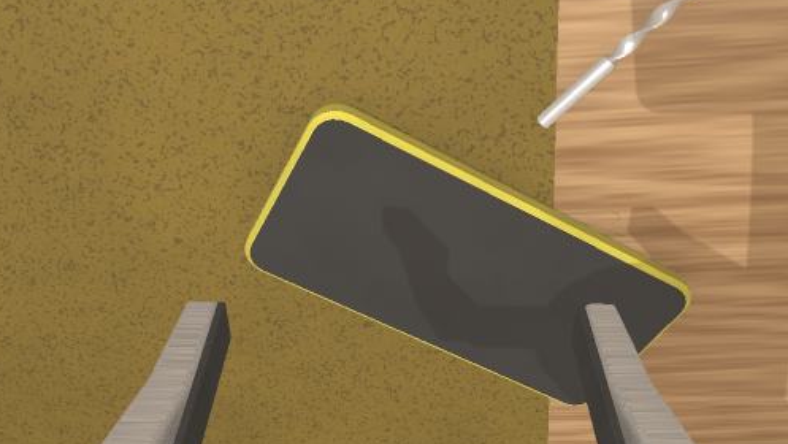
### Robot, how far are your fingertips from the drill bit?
11.6 cm.

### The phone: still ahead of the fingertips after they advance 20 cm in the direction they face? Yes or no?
No.

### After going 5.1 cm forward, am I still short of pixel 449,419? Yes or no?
Yes.

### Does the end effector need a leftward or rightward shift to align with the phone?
Right.

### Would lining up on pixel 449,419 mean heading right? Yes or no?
Yes.

